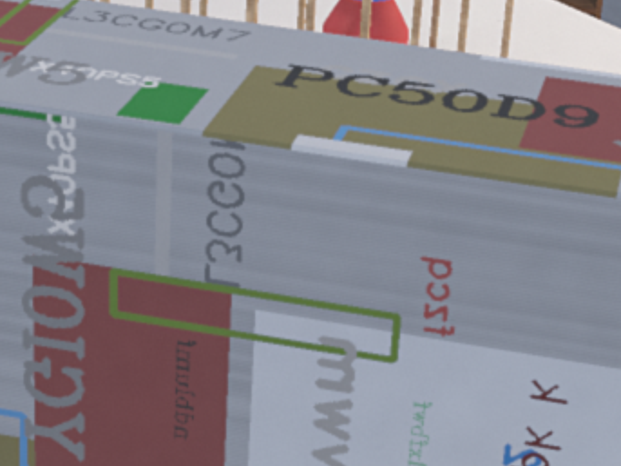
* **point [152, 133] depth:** 33.1 centimetres.
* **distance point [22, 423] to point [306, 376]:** 5.8 centimetres.
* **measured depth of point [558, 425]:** 33.5 centimetres.
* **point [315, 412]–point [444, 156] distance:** 5.5 centimetres.
